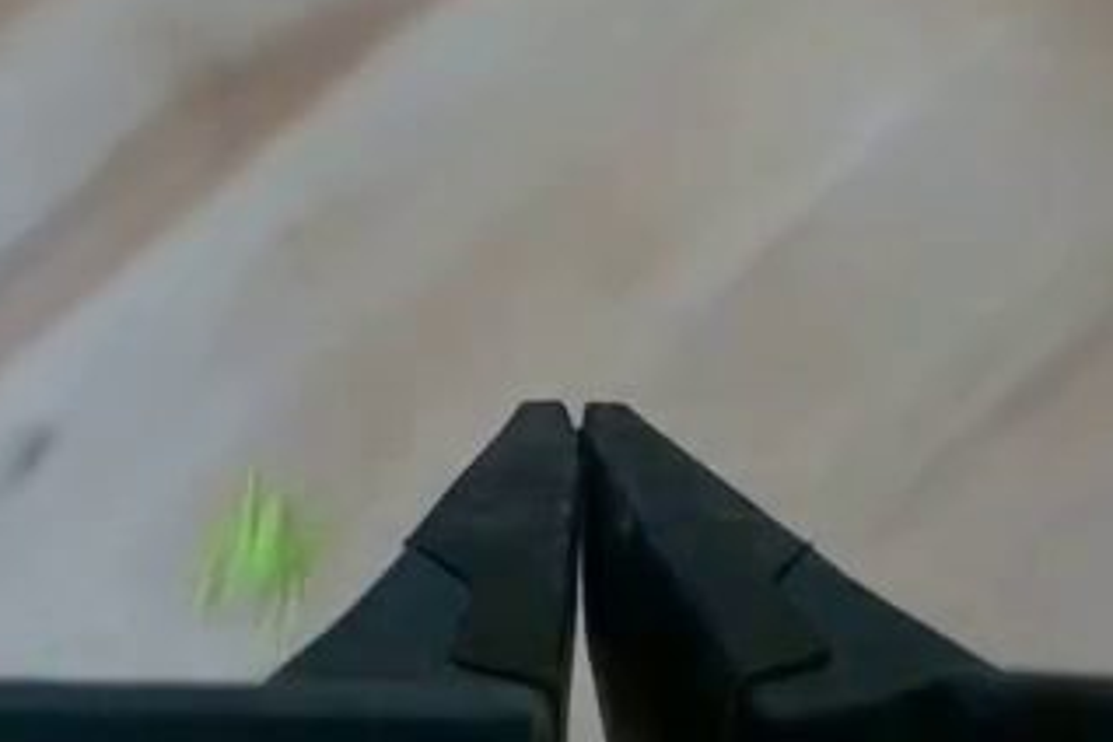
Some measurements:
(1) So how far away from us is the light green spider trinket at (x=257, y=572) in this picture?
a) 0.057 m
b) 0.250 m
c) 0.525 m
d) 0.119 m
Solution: b
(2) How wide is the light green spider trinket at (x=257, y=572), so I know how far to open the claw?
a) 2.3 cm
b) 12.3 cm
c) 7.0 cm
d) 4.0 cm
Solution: a
